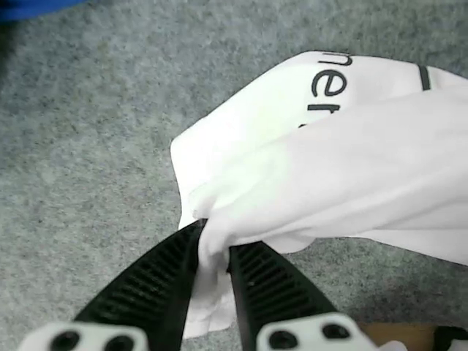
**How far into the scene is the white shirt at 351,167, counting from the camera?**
5.0 inches

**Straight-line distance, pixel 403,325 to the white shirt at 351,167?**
3.6 inches

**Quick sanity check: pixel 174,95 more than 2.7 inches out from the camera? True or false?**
true

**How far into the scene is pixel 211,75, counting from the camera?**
6.0 inches

